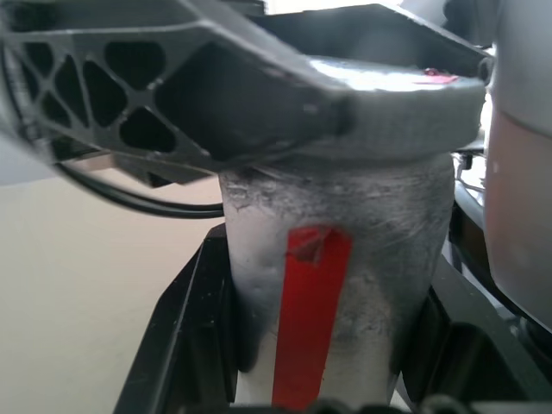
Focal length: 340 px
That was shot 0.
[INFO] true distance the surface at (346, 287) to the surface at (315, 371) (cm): 2.0
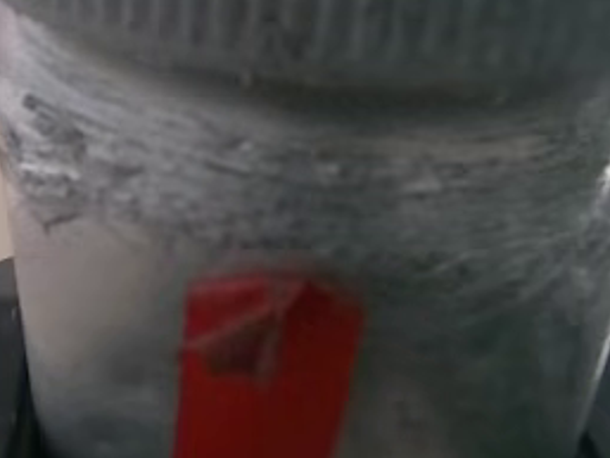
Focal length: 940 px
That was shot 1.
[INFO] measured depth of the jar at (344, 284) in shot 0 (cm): 5.8
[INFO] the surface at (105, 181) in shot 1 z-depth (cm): 5.6
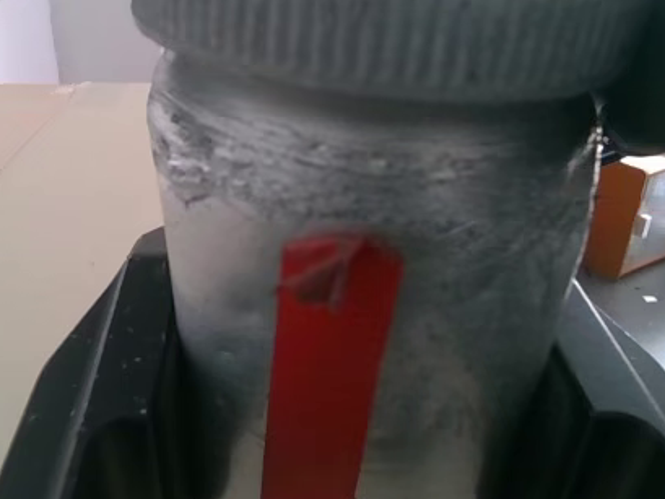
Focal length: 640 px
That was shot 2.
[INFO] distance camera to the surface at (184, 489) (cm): 7.2
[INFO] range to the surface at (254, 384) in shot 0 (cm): 7.3
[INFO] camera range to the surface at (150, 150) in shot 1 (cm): 5.5
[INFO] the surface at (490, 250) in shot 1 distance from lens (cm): 5.8
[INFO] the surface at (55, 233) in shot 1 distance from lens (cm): 5.8
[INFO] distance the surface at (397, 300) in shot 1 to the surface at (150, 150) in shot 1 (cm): 1.7
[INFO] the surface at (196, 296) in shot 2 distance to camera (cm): 6.2
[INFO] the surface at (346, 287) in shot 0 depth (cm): 5.8
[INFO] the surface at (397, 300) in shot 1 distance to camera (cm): 5.7
